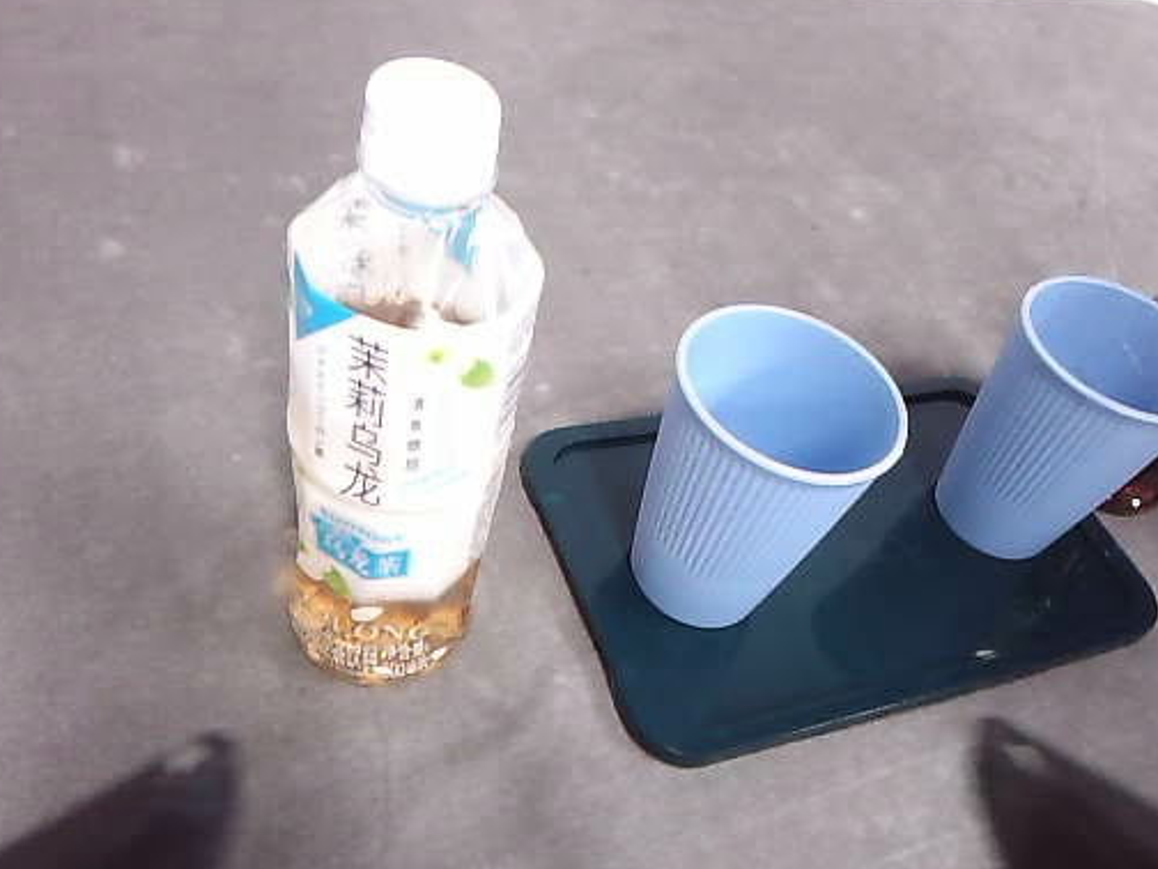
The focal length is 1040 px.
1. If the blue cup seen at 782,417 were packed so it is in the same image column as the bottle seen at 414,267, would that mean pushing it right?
No
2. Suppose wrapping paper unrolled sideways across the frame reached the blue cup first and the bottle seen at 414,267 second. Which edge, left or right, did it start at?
Right
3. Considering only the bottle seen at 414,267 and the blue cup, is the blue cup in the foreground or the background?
The background
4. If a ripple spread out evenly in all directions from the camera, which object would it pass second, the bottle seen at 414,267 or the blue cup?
The blue cup
